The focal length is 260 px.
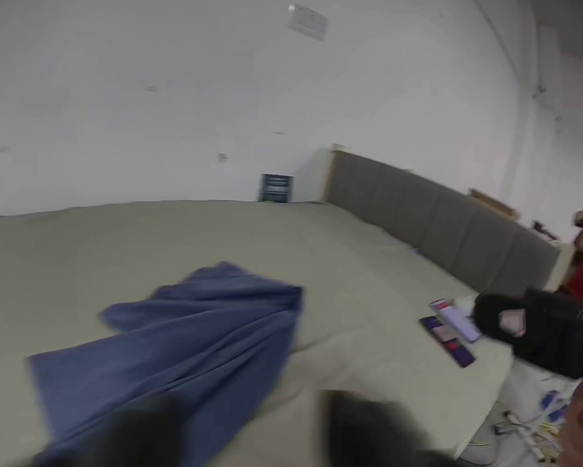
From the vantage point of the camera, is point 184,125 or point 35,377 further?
point 184,125

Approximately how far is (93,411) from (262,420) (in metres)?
0.213

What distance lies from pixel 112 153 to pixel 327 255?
919 mm

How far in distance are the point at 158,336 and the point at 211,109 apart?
1.018m

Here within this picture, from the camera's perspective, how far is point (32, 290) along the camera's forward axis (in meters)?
0.327

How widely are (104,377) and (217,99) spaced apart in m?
1.120

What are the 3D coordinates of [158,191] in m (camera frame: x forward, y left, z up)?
(1.039, 0.570, 0.200)

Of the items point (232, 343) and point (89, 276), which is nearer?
point (232, 343)

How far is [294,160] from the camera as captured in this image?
1.376m

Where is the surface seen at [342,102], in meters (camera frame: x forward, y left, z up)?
(1.395, -0.305, 0.756)

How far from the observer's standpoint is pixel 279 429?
25.7 cm

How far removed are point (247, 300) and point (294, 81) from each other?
116.3 cm

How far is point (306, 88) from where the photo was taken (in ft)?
4.094

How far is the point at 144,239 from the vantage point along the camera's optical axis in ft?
2.053

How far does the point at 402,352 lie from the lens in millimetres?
453

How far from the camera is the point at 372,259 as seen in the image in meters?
0.819

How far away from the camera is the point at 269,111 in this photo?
119.3 cm

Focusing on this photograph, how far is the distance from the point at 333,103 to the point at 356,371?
54.23 inches

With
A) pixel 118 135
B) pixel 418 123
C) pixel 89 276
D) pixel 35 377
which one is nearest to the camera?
pixel 35 377

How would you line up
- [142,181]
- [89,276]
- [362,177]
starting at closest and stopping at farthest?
[89,276]
[142,181]
[362,177]

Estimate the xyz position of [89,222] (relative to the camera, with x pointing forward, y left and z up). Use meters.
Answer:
(0.658, 0.630, 0.063)

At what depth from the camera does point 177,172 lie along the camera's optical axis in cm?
105.9

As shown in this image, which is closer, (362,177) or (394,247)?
(394,247)
